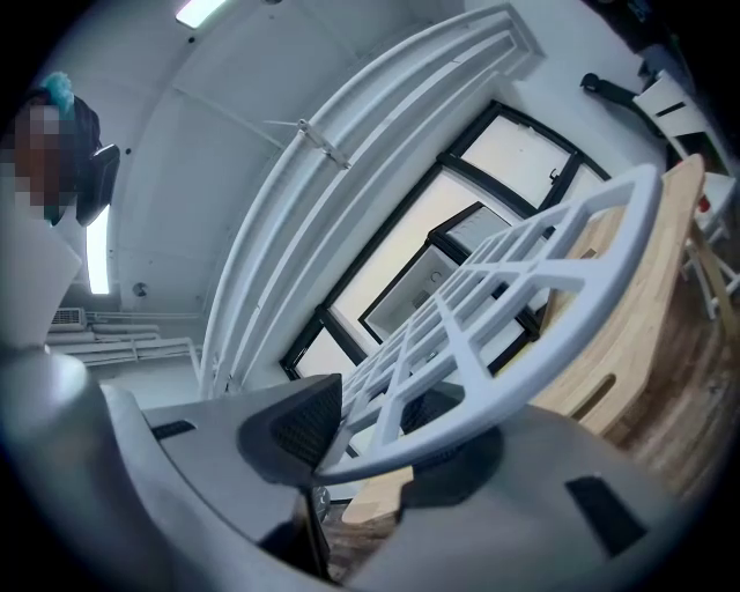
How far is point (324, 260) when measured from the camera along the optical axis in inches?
48.91

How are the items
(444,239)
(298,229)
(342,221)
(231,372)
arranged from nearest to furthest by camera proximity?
(444,239), (298,229), (342,221), (231,372)

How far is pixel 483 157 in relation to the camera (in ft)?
3.295

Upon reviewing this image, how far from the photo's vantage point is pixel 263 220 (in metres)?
0.844

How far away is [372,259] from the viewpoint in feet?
4.729

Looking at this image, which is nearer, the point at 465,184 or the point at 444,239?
the point at 444,239

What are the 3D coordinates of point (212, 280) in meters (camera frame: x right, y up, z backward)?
(-2.104, 0.147, -1.853)

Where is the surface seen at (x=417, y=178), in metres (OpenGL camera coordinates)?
(0.376, 0.887, -1.204)

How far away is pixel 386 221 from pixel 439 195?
466 mm

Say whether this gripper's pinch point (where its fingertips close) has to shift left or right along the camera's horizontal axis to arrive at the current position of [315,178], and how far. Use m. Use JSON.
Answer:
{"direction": "left", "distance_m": 0.313}

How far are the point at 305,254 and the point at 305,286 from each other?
0.248m

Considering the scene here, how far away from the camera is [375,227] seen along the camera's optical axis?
131.8 centimetres

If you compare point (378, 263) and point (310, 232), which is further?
point (378, 263)

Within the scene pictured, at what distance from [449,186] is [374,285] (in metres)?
0.994

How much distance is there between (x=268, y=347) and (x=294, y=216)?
1.265 meters

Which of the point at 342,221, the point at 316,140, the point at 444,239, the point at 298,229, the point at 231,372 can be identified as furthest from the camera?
the point at 231,372

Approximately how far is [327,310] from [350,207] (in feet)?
3.013

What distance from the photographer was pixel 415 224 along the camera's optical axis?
1.283 meters

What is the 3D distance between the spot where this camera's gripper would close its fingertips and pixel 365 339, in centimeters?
139.4

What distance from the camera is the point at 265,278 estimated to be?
114.8cm

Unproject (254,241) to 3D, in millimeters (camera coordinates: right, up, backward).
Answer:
(-676, 296, -896)

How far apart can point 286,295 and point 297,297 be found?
15.6 centimetres

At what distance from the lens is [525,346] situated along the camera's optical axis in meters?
0.430

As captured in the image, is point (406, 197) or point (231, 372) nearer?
point (406, 197)

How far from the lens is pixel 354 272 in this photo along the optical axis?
148.3 cm

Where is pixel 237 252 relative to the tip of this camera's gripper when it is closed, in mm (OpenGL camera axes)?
(-769, 281, -759)

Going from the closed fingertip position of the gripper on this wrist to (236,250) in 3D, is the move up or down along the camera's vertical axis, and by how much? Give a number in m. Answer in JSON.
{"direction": "up", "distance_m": 0.294}
